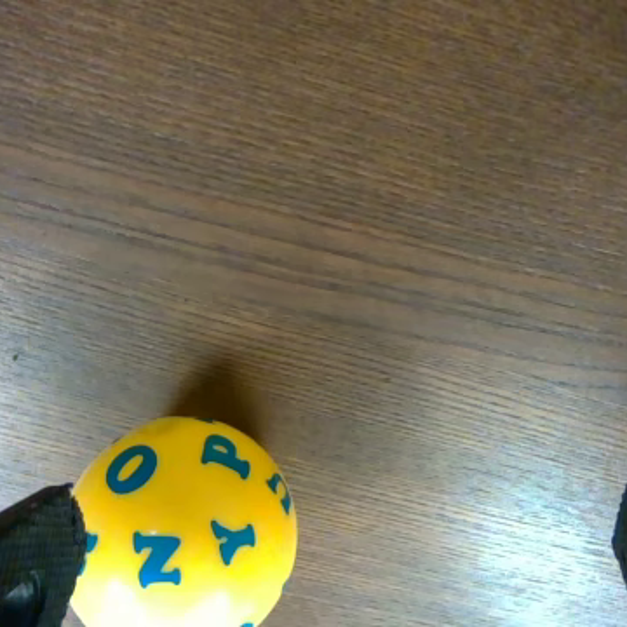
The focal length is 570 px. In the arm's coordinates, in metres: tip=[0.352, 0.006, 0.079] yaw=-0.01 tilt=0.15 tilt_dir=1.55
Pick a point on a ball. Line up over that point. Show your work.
Ball: pixel (183, 490)
Going straight down, the gripper lands at: (351, 334)
Offset right in the picture ≈ -0.042 m
Offset up in the picture ≈ -0.024 m
Picture right, in the arm's axes = (cos(yaw), sin(yaw)) = (cos(-0.01), sin(-0.01)) = (1.000, -0.010)
Picture up, in the arm's axes = (-sin(yaw), cos(yaw)) = (0.010, 1.000)
Move = offset right × picture right + offset up × picture up = -0.042 × (1.000, -0.010) + (-0.024) × (0.010, 1.000) = (-0.042, -0.024) m
Target = tip + move = (0.352, 0.006) + (-0.042, -0.024) = (0.310, -0.018) m
Distance to move = √((-0.042)² + (-0.024)²) = 0.048 m
Lined up before the move (within 0.02 m)? 0.048 ≥ 0.02, so no
